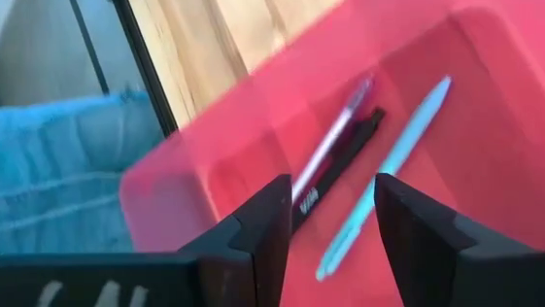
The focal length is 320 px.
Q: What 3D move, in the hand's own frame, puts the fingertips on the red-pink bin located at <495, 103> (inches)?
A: 3.1 inches to the right, 0.6 inches up and 2.0 inches forward.
